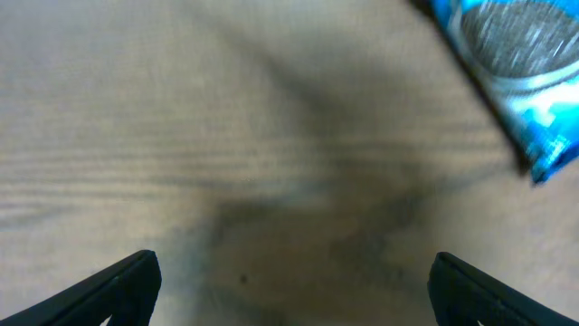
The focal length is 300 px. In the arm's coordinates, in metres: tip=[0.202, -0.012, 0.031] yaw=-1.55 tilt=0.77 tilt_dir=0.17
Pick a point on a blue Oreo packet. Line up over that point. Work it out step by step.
Blue Oreo packet: pixel (536, 99)
Spot straight below the gripper: (303, 264)
Gap right in the picture ≈ 0.091 m
Gap up in the picture ≈ 0.060 m
Picture right, in the arm's axes = (cos(yaw), sin(yaw)) = (cos(-1.55), sin(-1.55)) = (0.021, -1.000)
Picture up, in the arm's axes = (-sin(yaw), cos(yaw)) = (1.000, 0.021)
Move = gap right · picture right + gap up · picture up = 0.091 · (0.021, -1.000) + 0.060 · (1.000, 0.021) = (0.062, -0.090) m
Goal = tip + move = (0.202, -0.012) + (0.062, -0.090) = (0.264, -0.102) m
Distance to move = √(0.062² + (-0.090)²) = 0.109 m
Lined up to begin with (within 0.02 m)? 0.109 ≥ 0.02, so no
